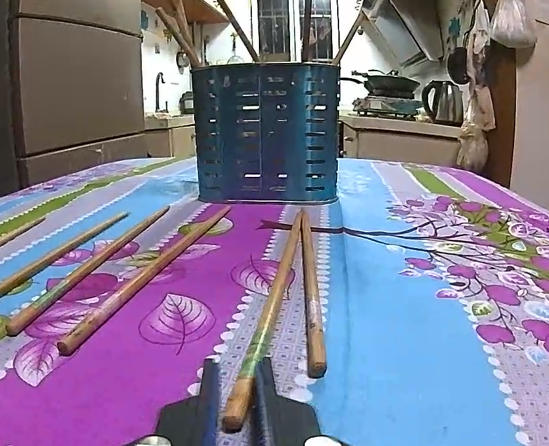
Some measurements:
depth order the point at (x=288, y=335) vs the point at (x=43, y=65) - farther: point at (x=43, y=65)
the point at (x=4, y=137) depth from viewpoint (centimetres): 76.0
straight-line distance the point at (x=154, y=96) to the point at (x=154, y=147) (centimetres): 102.2
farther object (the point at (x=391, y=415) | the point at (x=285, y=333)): point at (x=285, y=333)
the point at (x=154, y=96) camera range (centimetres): 252.8
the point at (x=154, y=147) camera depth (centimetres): 170.5
